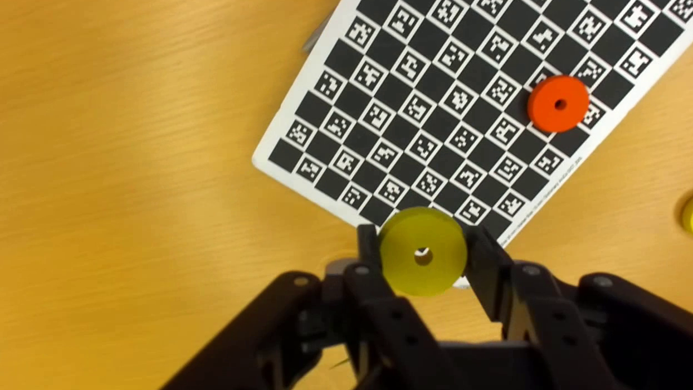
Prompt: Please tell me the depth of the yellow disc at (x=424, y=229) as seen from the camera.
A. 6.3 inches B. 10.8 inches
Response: A

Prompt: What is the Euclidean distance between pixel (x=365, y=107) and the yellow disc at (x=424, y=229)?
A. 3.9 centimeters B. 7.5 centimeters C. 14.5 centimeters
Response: C

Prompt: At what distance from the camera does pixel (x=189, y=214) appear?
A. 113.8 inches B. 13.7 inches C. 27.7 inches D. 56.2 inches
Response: B

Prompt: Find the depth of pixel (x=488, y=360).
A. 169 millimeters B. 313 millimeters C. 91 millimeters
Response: C

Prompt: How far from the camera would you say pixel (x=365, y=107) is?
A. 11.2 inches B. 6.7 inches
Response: A

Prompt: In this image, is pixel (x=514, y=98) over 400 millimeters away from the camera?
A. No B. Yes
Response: A

